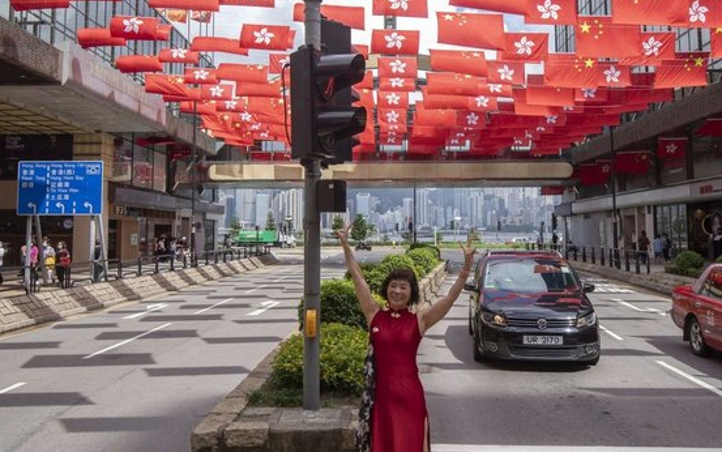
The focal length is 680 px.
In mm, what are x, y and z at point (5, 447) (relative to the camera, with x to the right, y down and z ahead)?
(-3547, 2190, 7136)

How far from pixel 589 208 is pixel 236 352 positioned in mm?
46518

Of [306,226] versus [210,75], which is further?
[210,75]

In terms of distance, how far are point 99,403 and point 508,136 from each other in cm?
3033

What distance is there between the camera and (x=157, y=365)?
1147 cm

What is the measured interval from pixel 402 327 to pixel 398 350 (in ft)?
0.49

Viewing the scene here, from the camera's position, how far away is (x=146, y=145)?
139 feet

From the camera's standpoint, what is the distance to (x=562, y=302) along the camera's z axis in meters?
10.5

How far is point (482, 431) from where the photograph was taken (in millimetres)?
7367

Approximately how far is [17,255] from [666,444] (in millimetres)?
34998

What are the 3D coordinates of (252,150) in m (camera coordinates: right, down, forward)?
(-8.41, -5.94, 52.78)

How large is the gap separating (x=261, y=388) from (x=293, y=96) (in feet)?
9.03

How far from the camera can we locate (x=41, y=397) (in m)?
9.29

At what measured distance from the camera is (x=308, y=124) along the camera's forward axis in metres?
5.19

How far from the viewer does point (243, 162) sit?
51.6 meters

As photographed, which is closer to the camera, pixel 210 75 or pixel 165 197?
pixel 210 75

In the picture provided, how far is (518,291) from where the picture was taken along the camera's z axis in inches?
433

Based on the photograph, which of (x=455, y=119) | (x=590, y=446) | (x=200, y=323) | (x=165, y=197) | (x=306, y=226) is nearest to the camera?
(x=306, y=226)

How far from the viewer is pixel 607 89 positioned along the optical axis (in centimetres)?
2535

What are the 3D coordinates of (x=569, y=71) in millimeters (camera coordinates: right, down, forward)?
(6239, -4626, 19661)

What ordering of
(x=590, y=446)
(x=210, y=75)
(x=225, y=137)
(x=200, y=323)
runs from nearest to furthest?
(x=590, y=446), (x=200, y=323), (x=210, y=75), (x=225, y=137)

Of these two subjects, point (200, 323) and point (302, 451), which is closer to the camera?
point (302, 451)

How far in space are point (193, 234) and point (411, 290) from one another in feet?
163
